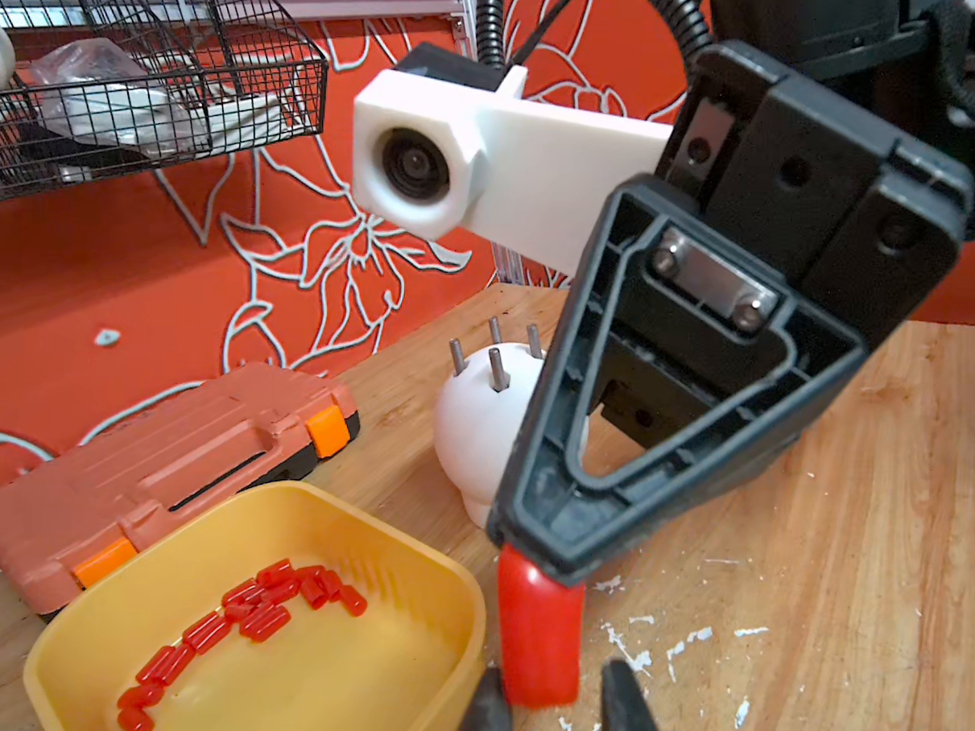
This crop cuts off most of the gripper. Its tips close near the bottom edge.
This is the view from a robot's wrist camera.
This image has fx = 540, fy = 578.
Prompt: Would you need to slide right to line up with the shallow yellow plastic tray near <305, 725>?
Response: No

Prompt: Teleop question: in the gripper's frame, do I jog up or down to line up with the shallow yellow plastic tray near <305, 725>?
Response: Down

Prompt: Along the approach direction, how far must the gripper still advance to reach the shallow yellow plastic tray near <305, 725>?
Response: About 12.7 centimetres

